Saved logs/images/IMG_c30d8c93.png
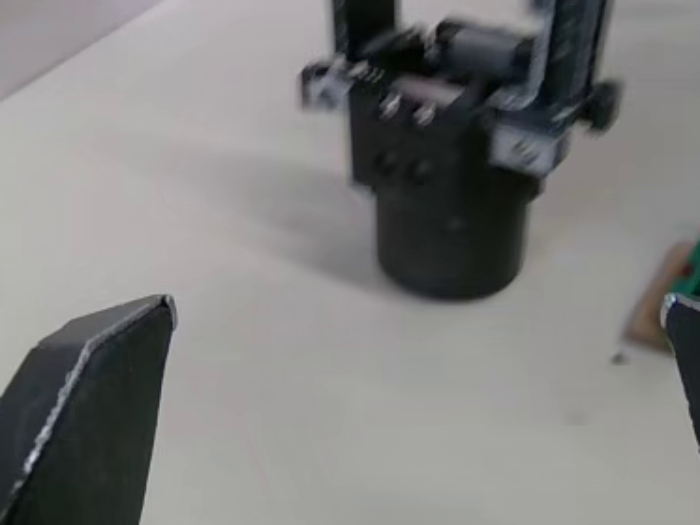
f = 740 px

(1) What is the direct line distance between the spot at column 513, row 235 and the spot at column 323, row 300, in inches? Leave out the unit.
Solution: 2.3
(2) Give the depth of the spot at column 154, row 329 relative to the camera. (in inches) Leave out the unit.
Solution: 3.8
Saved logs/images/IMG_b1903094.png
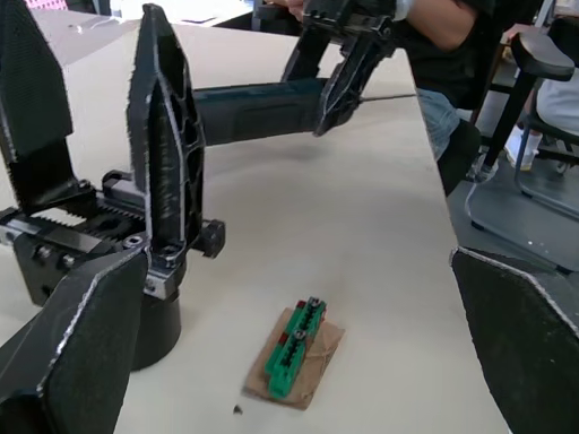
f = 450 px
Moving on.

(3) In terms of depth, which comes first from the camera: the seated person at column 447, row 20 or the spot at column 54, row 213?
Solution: spot at column 54, row 213
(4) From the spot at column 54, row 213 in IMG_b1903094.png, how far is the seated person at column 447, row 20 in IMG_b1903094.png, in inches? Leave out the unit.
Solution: 38.3
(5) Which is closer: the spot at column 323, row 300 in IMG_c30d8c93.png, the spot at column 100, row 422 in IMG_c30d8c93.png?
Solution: spot at column 100, row 422 in IMG_c30d8c93.png
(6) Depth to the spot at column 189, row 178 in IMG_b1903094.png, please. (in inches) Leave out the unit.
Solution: 5.8
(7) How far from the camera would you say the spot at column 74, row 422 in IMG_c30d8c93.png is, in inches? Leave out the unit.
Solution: 2.7
